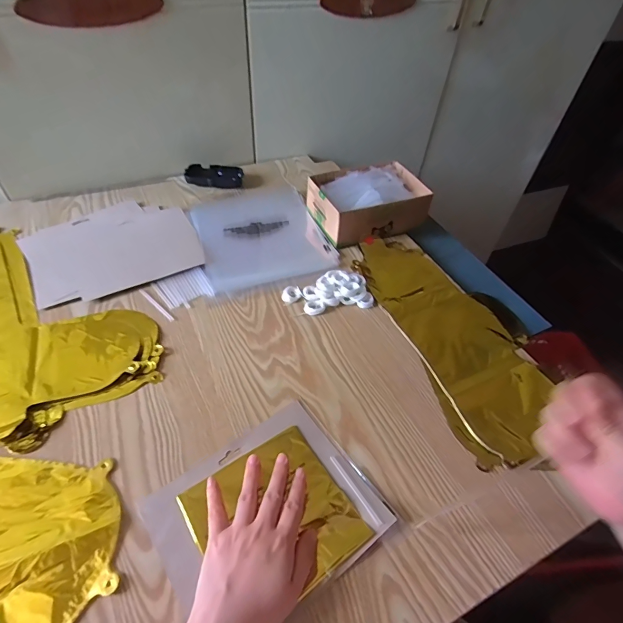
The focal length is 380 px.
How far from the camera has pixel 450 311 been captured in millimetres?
569

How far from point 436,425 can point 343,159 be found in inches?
35.79

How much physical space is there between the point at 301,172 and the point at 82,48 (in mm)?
422

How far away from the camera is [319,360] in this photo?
19.68 inches

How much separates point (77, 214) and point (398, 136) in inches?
32.16

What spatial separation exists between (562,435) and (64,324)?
580 mm

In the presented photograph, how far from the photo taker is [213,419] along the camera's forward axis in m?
0.437

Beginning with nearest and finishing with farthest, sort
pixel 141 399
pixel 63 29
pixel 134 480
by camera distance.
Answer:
pixel 134 480
pixel 141 399
pixel 63 29

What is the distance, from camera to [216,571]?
0.315 m

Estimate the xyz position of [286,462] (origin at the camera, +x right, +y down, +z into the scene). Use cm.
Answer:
(-2.6, 15.6, 39.4)

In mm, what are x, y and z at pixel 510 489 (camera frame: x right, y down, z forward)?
(211, 189, 404)

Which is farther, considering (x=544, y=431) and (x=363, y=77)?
(x=363, y=77)

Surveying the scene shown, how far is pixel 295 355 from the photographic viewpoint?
502 mm

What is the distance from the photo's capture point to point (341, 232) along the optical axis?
0.624 m

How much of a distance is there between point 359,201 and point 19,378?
529 mm

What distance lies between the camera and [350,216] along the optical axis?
2.003 feet

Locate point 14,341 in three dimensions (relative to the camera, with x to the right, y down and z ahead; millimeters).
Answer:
(-380, 39, 488)

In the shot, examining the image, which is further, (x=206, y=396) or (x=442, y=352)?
(x=442, y=352)

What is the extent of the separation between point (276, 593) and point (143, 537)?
0.456 ft

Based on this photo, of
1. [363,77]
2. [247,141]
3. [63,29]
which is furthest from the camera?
[363,77]

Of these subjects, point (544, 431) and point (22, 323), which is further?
point (22, 323)

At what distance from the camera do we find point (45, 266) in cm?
58.1

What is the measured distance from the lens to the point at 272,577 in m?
0.309
